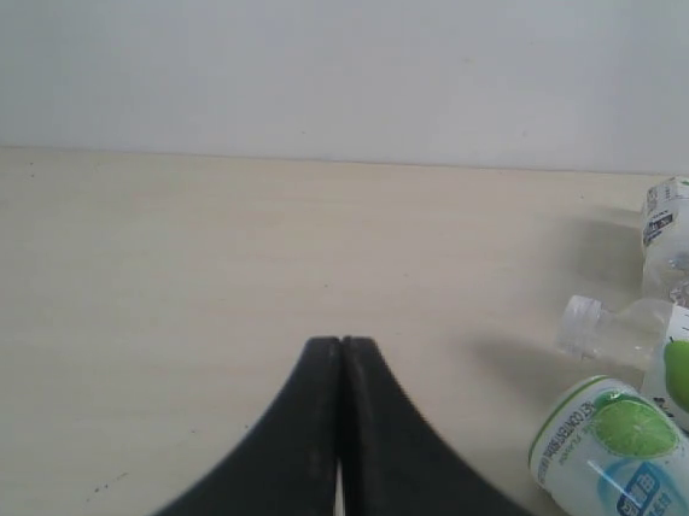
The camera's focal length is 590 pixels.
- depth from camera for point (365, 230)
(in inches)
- The range from the camera to point (365, 230) is 22.2 in.
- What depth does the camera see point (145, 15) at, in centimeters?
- The range from the camera to point (145, 15) is 59.3 cm.
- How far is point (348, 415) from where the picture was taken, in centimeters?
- From where the picture was taken, point (348, 415) is about 9.6 cm away.
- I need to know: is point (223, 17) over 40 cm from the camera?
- Yep.
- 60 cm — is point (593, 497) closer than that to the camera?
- Yep.
